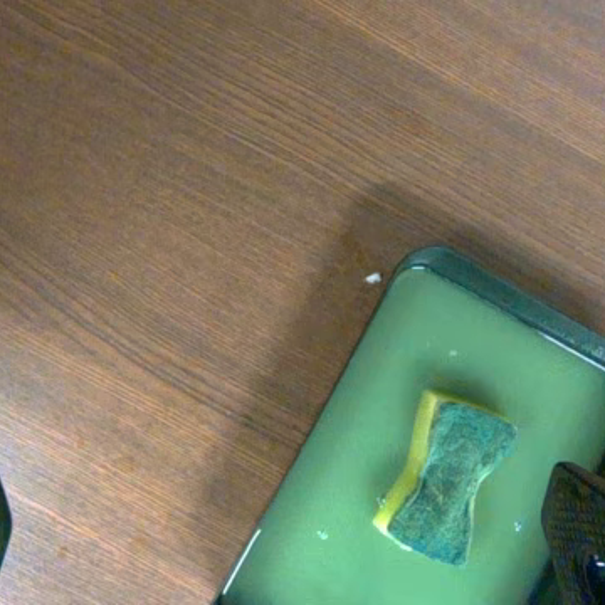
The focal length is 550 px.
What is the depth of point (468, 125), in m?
0.367
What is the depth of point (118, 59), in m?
0.364
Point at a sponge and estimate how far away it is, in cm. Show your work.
Pixel: (464, 437)
Edges: (416, 551), (473, 405)
Apparent size = sqrt((473 - 416)^2 + (551 - 405)^2) = 157 px
Real size ≈ 9.2 cm
Depth = focal length * real size / apparent size = 550 * 9.2 / 157 = 32.2 cm
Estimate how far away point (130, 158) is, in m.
0.359
